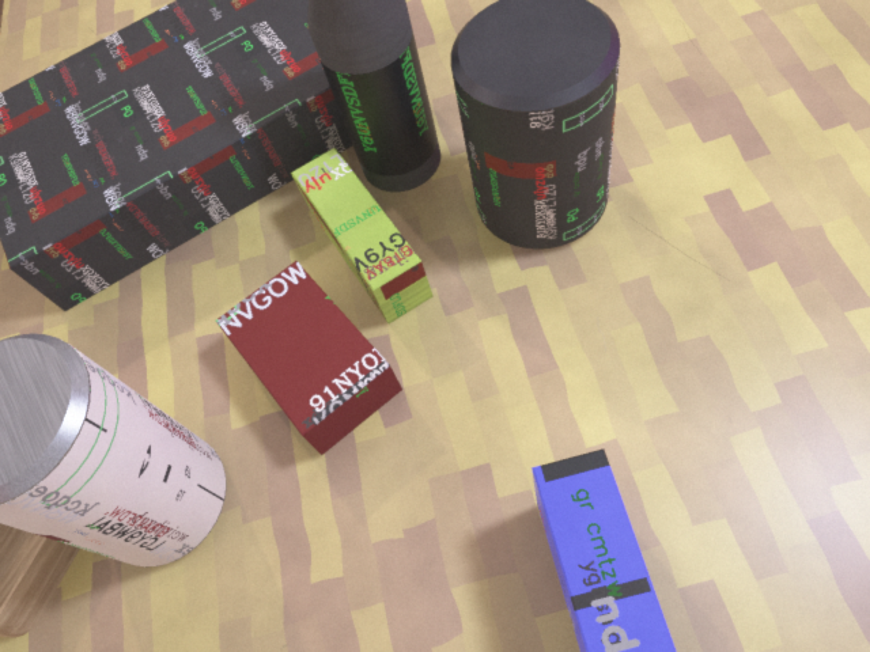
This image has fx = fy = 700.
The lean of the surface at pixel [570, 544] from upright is 90 degrees.
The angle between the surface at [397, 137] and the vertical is 0 degrees.
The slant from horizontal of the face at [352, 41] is 70 degrees.
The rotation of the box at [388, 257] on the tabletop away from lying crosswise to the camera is 58 degrees.
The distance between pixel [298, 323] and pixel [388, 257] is 0.056 m.
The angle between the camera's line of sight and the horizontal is 60 degrees.
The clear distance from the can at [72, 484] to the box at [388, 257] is 0.110 m.
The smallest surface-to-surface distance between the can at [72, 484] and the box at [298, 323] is 0.040 m.
